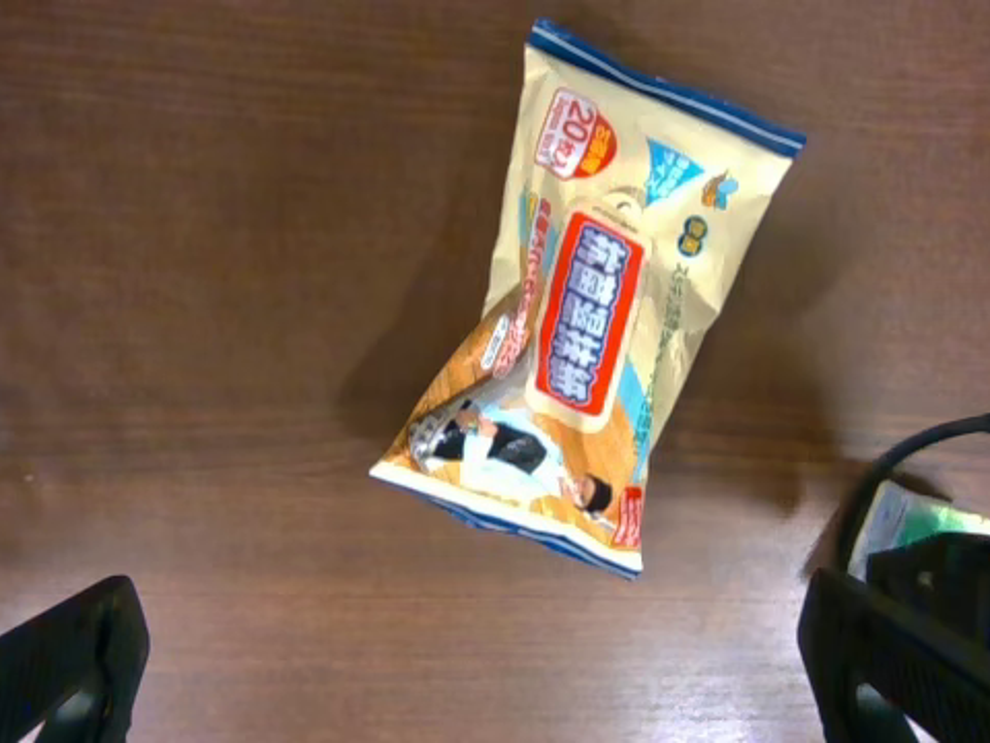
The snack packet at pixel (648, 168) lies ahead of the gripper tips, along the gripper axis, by 24.3 cm.
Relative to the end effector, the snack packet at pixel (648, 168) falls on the right.
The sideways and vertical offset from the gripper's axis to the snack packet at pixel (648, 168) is 7.7 cm right and 2.2 cm up.
